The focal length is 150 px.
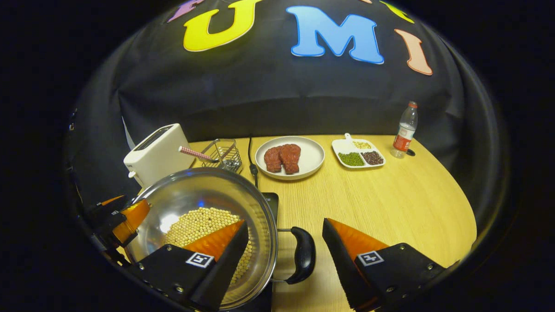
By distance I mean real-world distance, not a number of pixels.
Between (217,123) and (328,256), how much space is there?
609 millimetres

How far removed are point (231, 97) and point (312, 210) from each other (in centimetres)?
48.7

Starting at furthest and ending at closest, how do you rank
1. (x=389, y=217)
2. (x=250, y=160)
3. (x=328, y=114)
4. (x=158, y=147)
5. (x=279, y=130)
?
1. (x=279, y=130)
2. (x=328, y=114)
3. (x=250, y=160)
4. (x=158, y=147)
5. (x=389, y=217)

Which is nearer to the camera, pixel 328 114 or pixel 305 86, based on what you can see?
pixel 305 86

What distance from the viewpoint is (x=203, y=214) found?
0.230 metres

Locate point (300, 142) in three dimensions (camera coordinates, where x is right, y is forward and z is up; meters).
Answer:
(0.079, 0.509, 0.054)

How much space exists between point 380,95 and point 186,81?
74.9 centimetres

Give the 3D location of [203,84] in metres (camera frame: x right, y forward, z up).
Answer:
(-0.279, 0.450, 0.308)

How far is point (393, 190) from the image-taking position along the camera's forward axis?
11.54 inches

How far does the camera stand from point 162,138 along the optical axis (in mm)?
310

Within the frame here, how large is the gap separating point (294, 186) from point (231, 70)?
474 mm

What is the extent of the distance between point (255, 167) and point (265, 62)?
39.1cm

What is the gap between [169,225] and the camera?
0.199 m

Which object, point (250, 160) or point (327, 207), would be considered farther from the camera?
point (250, 160)

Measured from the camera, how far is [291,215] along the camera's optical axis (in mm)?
292

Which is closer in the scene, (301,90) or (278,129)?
(301,90)

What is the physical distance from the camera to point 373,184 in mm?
325

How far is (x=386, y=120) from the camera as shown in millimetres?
487

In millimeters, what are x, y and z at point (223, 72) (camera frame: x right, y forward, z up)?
(-193, 423, 333)

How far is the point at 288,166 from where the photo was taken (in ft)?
1.289

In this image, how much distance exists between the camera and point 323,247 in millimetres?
217

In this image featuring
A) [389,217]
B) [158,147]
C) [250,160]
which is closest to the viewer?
[389,217]

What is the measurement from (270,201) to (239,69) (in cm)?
47.5
